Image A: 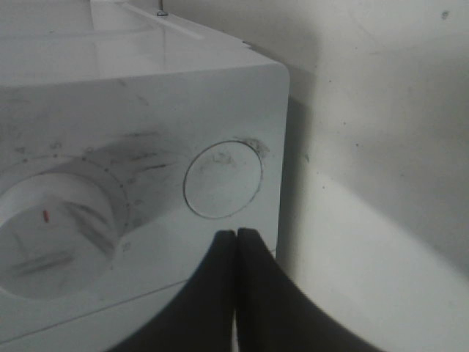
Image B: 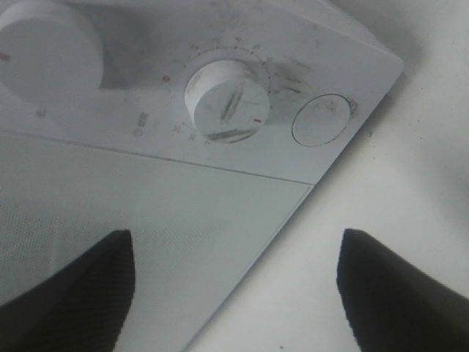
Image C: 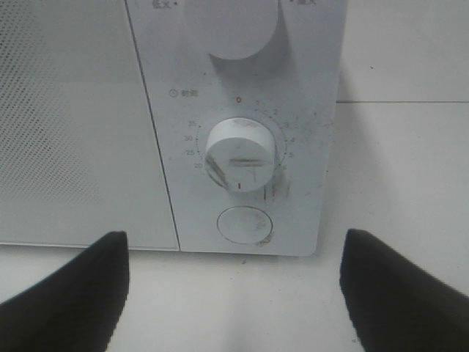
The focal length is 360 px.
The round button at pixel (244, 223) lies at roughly 23.3 centimeters from the camera.
